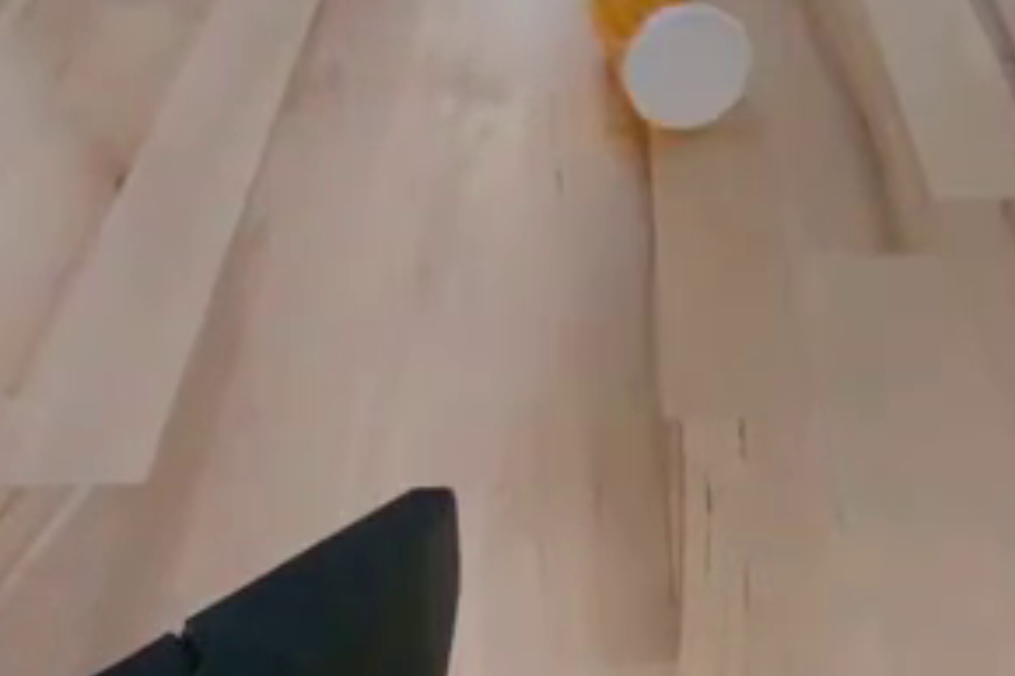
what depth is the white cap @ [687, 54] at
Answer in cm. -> 38.8 centimeters
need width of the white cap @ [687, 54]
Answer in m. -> 0.046 meters
